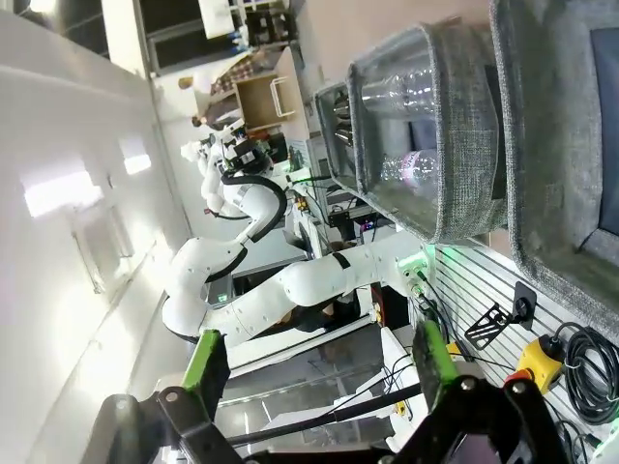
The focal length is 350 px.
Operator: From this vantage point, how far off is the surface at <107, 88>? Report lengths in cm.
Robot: 327.5 cm.
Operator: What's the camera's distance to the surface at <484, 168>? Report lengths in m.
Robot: 0.293 m.
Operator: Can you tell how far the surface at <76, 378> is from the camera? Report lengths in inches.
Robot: 68.2 in.
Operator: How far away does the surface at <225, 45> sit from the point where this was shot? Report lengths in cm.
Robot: 489.8 cm.
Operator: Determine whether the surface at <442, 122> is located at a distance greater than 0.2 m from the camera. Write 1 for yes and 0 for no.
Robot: 1
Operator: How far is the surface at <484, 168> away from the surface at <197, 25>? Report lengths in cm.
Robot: 589.0 cm.
